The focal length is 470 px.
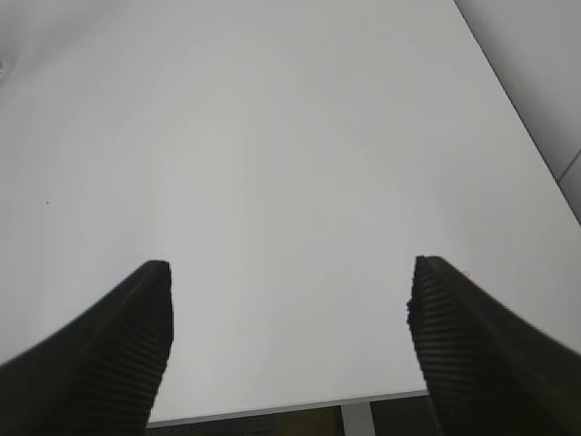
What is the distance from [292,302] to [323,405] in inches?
3.04

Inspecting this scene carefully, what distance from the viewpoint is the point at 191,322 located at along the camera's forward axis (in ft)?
1.203

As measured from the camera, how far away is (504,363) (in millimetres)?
75

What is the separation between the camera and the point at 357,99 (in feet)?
1.664

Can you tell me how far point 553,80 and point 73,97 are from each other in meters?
0.491

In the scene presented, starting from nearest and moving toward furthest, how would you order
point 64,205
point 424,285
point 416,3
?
1. point 424,285
2. point 64,205
3. point 416,3

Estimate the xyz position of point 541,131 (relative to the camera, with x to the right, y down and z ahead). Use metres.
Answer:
(0.263, -0.091, 0.491)

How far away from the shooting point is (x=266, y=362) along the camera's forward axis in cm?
35.1

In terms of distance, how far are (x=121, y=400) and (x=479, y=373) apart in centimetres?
6.6

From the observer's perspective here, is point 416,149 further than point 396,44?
No

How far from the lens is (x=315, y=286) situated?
1.259 ft

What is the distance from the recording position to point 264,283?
385 mm

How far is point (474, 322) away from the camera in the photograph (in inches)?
3.43

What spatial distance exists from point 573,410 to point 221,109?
1.539 ft

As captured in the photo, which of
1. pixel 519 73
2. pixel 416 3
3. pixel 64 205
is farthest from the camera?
pixel 416 3

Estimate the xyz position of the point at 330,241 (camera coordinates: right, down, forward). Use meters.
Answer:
(0.034, 0.020, 0.407)

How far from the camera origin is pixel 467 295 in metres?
0.096

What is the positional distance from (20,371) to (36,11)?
0.642 metres

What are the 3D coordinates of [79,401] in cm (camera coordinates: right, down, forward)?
(-3.2, 2.7, 7.3)

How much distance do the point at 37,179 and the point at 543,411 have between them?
1.526 ft

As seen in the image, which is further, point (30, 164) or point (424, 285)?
point (30, 164)

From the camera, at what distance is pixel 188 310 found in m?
0.372
